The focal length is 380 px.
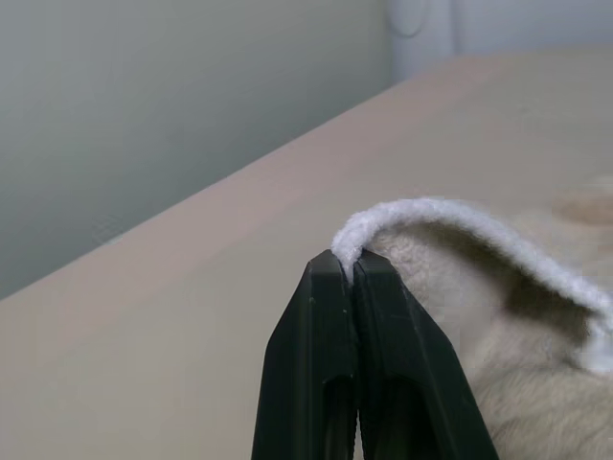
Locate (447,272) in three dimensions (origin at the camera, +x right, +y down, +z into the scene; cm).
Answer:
(3.8, 1.1, 10.1)

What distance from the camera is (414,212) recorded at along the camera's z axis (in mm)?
90

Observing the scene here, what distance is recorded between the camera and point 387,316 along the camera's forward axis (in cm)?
6.7

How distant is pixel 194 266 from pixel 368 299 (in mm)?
309

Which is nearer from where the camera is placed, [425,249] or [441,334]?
[441,334]

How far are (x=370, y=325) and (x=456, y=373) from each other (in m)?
0.016

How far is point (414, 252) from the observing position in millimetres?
95

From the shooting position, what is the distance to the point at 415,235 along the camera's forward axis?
94 millimetres

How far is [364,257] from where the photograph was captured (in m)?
0.086

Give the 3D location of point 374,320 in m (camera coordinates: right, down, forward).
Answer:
(0.012, 0.016, 0.067)

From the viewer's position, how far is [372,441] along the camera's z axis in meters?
0.065

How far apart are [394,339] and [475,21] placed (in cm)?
101.9

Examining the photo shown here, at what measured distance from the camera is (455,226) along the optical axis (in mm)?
95

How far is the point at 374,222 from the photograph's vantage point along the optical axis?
0.090m

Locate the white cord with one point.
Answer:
(421,214)
